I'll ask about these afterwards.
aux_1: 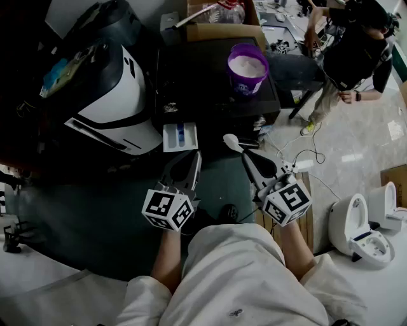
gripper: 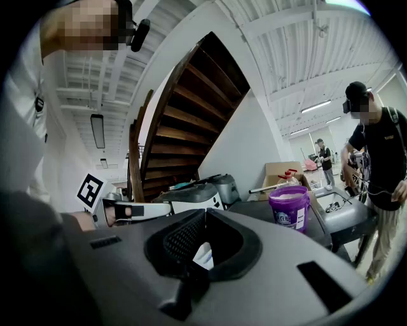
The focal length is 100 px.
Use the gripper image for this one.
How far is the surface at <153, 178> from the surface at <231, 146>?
Approx. 1.66 metres
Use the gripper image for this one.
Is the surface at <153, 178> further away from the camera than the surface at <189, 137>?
Yes
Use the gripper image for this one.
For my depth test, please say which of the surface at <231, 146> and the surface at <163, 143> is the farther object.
The surface at <231, 146>
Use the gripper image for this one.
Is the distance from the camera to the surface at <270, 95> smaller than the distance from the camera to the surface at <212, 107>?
No
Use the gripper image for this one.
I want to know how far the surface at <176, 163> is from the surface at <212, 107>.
Approx. 1.17 metres
